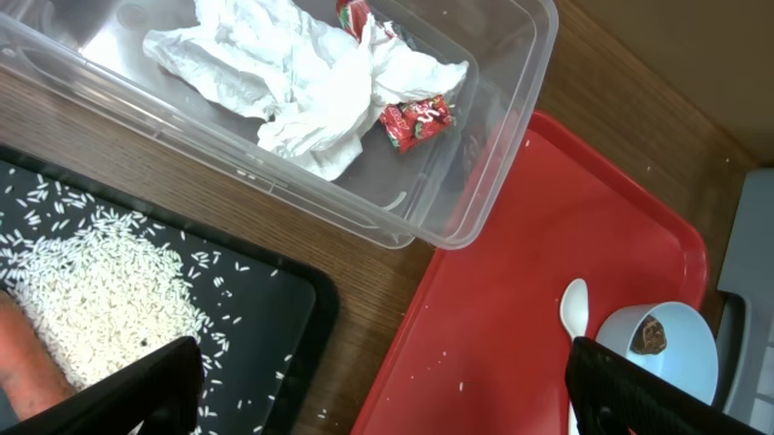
Am I supposed to move up or down in my camera frame to point at the carrot? down
How far do I need to slide sideways to line up with the red snack wrapper at pixel (x=415, y=120)? Measure in mm. right 22
How much lateral travel brings the tool tip in line with the carrot? Measure in mm. left 201
Report the depth value at the red snack wrapper at pixel (x=415, y=120). Measure in mm. Number only. 313
How much reach is still needed along the approach axis to get level with the carrot? Measure in mm. Number only. 87
